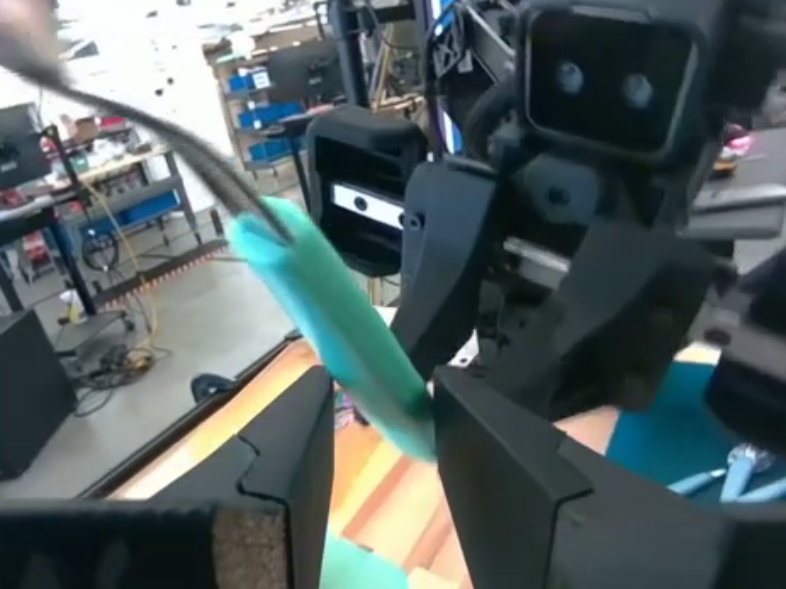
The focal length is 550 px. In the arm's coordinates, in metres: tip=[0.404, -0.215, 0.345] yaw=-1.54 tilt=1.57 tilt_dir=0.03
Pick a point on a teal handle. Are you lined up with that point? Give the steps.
Teal handle: at (372, 389)
Going straight down, the gripper lands at: (385, 388)
Error right in the image ≈ -0.002 m
Error up in the image ≈ -0.003 m
Image right, in the arm's axes = (cos(yaw), sin(yaw)) = (cos(-1.54), sin(-1.54)) = (0.031, -1.000)
Image up, in the arm's axes = (-sin(yaw), cos(yaw)) = (1.000, 0.031)
Move = error right × image right + error up × image up = -0.002 × (0.031, -1.000) + (-0.003) × (1.000, 0.031) = (-0.003, 0.002) m
New position = tip + move = (0.404, -0.215) + (-0.003, 0.002) = (0.401, -0.213) m
Distance to move = √((-0.003)² + 0.002²) = 0.004 m
Lined up (within 0.02 m)? 0.004 < 0.02, so yes
